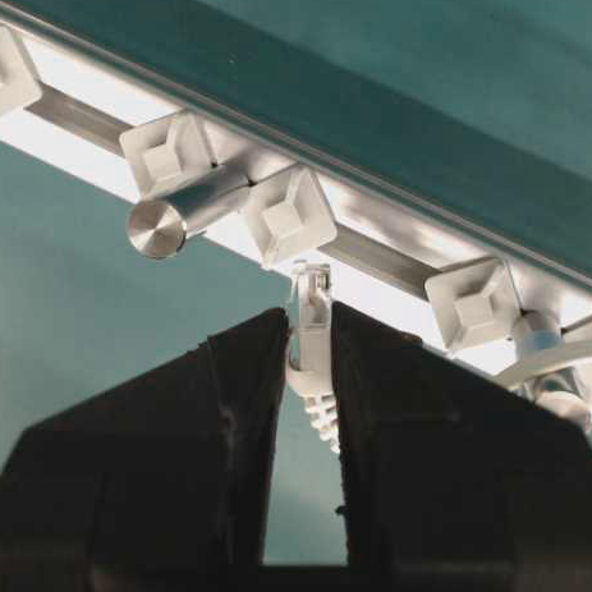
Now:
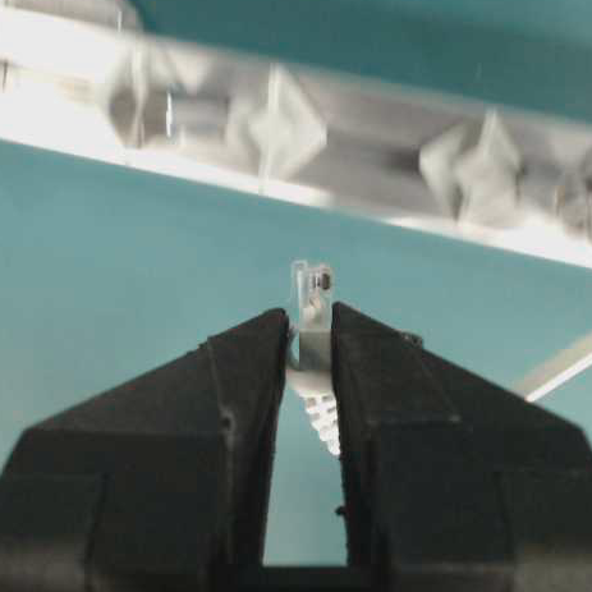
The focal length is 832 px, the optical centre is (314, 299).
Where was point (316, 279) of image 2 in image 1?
moved
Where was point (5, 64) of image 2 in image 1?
out of view
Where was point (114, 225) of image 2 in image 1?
out of view
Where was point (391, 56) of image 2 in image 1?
[155, 42]
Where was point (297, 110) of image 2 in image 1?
[16, 82]
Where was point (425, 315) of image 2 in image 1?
[152, 293]
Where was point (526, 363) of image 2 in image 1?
hidden
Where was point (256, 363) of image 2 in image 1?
on the gripper
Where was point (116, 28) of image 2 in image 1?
out of view
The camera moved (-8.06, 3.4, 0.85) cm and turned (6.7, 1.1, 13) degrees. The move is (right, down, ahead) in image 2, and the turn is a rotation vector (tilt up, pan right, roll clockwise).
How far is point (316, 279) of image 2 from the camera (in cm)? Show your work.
Match in image 1: it moved, so can't triangulate
Estimated depth ≈ 15.8 cm
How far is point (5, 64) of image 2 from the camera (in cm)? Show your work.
Match in image 1: out of view, so can't triangulate
Estimated depth ≈ 20.8 cm
